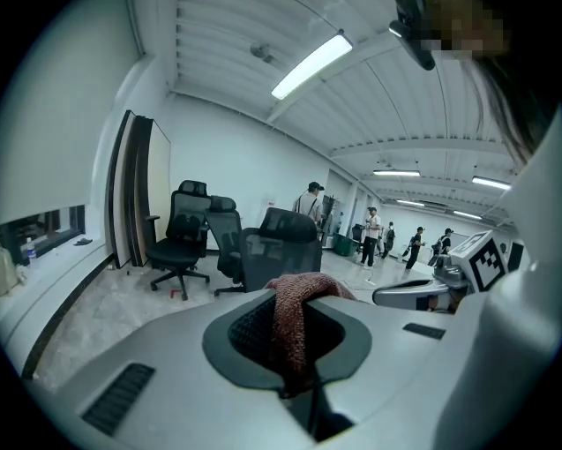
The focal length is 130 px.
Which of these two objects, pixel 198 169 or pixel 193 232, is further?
pixel 198 169

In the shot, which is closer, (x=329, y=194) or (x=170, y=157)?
(x=170, y=157)

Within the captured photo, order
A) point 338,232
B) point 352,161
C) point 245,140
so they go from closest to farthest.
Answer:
point 245,140 < point 352,161 < point 338,232

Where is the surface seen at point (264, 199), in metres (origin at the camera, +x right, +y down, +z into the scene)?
(-0.366, -0.550, 2.861)

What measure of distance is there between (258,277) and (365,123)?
2940 millimetres

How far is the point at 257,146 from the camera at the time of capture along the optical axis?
2522mm

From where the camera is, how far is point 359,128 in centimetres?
203.7

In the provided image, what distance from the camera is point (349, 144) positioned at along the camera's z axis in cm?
270.3

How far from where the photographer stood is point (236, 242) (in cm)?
137.1

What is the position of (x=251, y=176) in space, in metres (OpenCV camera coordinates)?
(-0.616, -1.007, 2.608)

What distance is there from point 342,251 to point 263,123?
421.2cm

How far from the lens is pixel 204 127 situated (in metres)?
1.94

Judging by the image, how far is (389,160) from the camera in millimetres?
2638

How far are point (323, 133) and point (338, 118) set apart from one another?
66.2 cm

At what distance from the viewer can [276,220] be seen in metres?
0.71

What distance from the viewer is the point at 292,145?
9.519ft

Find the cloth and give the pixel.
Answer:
[295, 321]

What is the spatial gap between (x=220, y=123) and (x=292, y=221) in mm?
2625
